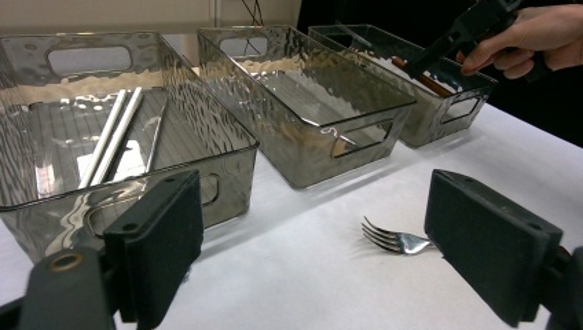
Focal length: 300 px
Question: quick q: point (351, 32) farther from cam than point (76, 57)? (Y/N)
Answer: Y

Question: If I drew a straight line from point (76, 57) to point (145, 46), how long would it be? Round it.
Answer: 8 centimeters

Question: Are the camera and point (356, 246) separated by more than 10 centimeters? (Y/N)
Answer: Y

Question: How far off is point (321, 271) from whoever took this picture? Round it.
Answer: 23 centimeters

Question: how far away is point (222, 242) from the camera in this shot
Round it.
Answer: 24 centimeters

